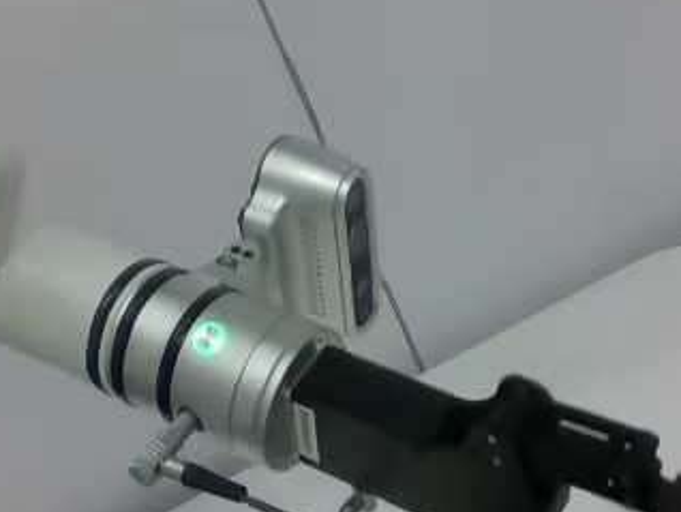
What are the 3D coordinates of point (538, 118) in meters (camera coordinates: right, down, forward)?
(0.139, -0.096, 0.932)

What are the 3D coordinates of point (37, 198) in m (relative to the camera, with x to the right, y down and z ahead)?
(-0.193, -0.037, 0.820)

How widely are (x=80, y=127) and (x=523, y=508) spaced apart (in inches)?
18.77

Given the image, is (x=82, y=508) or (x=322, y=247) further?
(x=82, y=508)

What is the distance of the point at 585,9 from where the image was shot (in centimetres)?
93.8

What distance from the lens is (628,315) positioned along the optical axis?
2.699ft

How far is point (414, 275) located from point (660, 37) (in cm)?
24.9

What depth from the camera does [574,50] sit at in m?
0.938

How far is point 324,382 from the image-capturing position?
1.550 feet

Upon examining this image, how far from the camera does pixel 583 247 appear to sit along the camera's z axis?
3.110ft

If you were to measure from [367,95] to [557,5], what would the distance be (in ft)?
0.505

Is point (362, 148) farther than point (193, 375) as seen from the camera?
Yes

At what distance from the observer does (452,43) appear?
907 millimetres

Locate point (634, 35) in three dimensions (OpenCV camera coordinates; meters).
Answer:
(0.208, -0.156, 0.952)

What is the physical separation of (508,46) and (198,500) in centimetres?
37.9

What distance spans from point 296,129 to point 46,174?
0.170 m

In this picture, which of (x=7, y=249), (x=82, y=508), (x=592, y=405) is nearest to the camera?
(x=7, y=249)

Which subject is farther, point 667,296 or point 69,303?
point 667,296

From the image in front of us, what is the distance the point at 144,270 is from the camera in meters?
0.509

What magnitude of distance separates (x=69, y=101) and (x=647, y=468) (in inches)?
19.72

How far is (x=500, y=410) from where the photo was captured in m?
0.442

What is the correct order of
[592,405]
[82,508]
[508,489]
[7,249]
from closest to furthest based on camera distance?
[508,489] < [7,249] < [592,405] < [82,508]

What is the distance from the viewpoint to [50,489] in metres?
0.831
